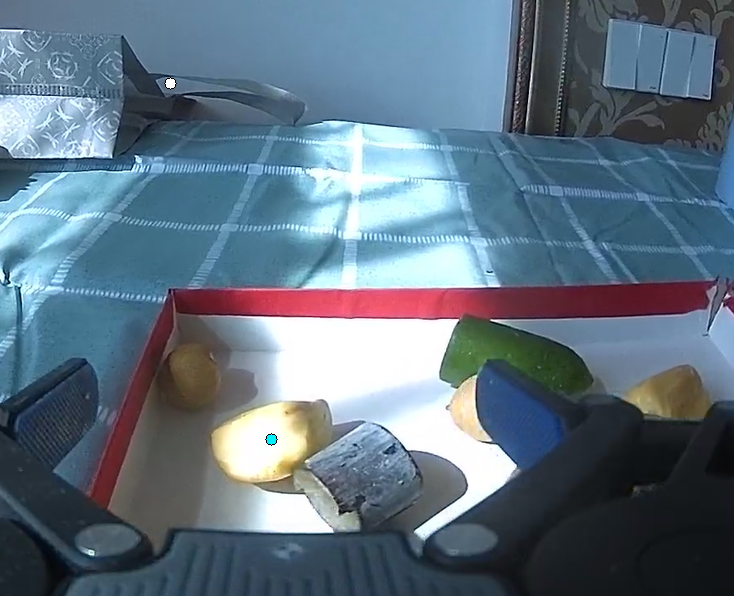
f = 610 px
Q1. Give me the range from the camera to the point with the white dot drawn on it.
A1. 60.4 centimetres

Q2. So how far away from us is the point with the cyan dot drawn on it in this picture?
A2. 21.6 centimetres

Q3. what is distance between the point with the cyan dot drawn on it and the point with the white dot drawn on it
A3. 51.0 centimetres

